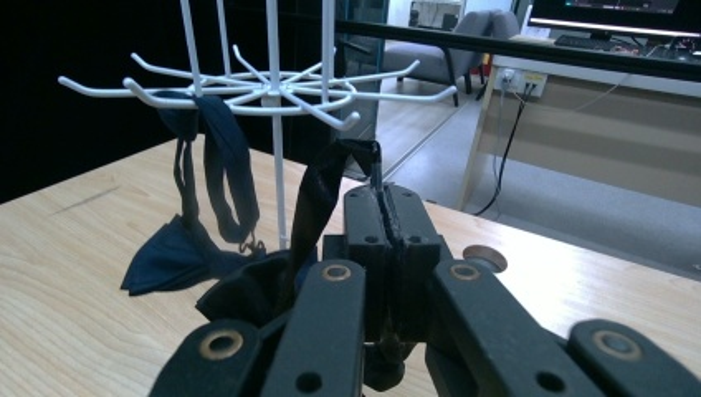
- distance between pixel (x=637, y=272) and pixel (x=38, y=90) (inches): 44.8
- pixel (x=491, y=293) to pixel (x=68, y=184) dist (inches): 23.3
- distant one of pixel (x=338, y=270), pixel (x=68, y=184): pixel (x=68, y=184)
- est. distance pixel (x=298, y=139) to pixel (x=338, y=270) (inches): 58.8
